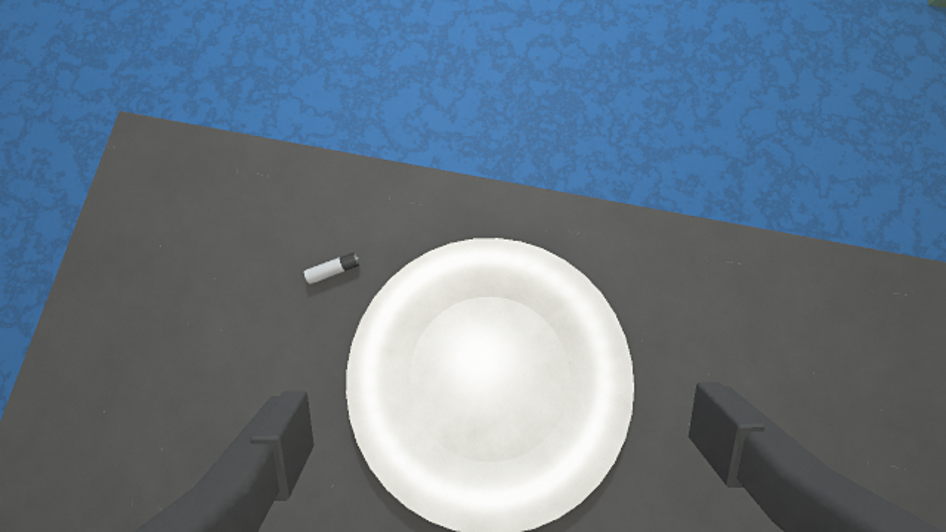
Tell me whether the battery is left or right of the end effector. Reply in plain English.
The answer is left.

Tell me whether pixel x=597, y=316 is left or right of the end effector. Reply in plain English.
The answer is right.

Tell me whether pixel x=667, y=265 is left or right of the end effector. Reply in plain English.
The answer is right.

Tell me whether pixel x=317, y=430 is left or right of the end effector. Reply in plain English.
The answer is left.

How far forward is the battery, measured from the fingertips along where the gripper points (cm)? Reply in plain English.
Around 30.6 centimetres forward.

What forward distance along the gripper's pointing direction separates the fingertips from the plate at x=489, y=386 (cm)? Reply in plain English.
Roughly 26.0 centimetres ahead of the tips.

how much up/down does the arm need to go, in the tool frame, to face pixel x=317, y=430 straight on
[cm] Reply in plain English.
Should be 19.1 centimetres down.

